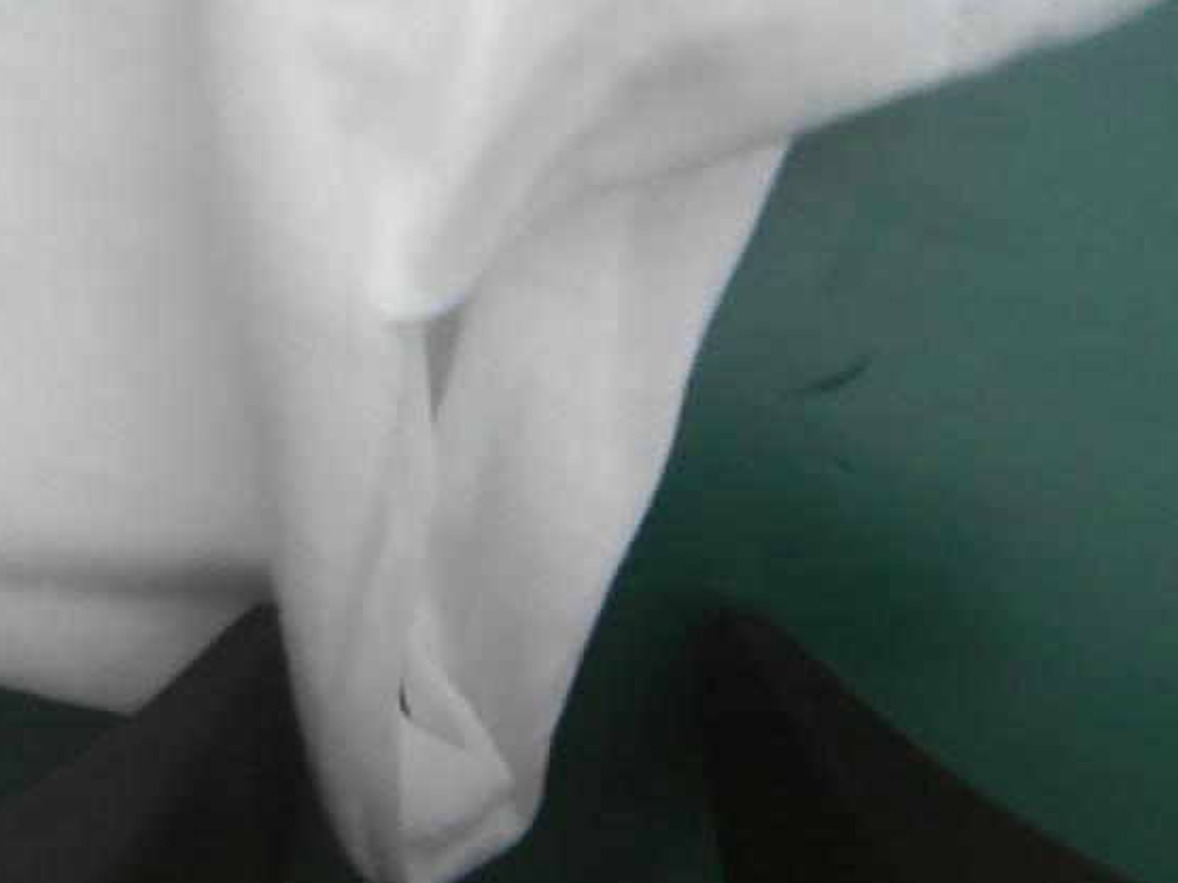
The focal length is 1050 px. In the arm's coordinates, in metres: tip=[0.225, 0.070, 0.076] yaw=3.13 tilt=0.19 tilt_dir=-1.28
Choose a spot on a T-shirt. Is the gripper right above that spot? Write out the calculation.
T-shirt: at (457, 752)
Going straight down, the gripper lands at: (508, 682)
Error right in the image ≈ -0.004 m
Error up in the image ≈ -0.001 m
Image right, in the arm's axes = (cos(yaw), sin(yaw)) = (cos(3.13), sin(3.13)) = (-1.000, 0.012)
Image up, in the arm's axes = (-sin(yaw), cos(yaw)) = (-0.012, -1.000)
Move = error right × image right + error up × image up = -0.004 × (-1.000, 0.012) + (-0.001) × (-0.012, -1.000) = (0.004, 0.001) m
New position = tip + move = (0.225, 0.070) + (0.004, 0.001) = (0.229, 0.071) m
Distance to move = √(0.004² + 0.001²) = 0.004 m
Lined up (within 0.02 m)? 0.004 < 0.02, so yes
